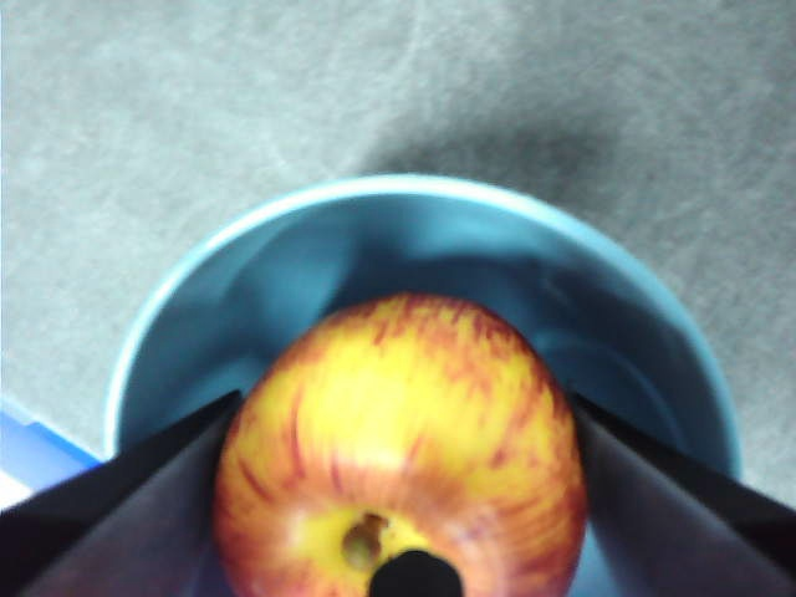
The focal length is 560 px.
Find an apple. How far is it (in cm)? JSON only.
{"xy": [411, 425], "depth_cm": 9.0}
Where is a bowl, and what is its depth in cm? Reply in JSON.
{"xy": [327, 248], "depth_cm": 13.8}
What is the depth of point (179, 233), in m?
0.162
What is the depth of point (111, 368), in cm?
17.5
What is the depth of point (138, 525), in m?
0.084
